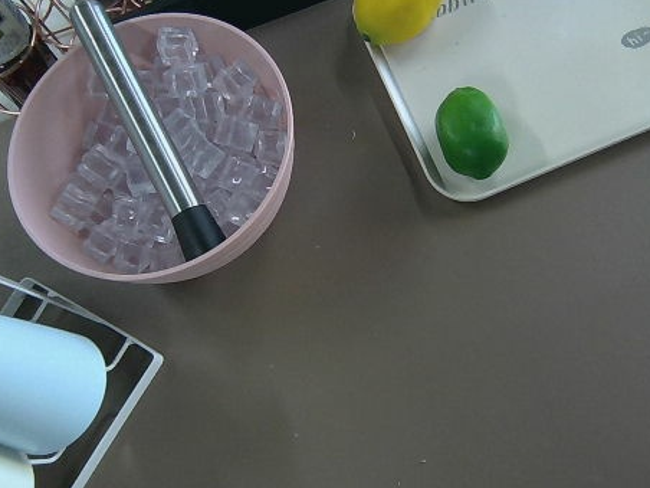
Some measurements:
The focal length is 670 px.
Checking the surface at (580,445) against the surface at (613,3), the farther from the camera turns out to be the surface at (613,3).
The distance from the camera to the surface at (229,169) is 0.486 meters.
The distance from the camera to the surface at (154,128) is 0.458 meters.
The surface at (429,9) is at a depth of 0.514 meters.
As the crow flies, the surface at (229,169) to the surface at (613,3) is 0.331 meters.
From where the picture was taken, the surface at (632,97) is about 0.490 meters away.
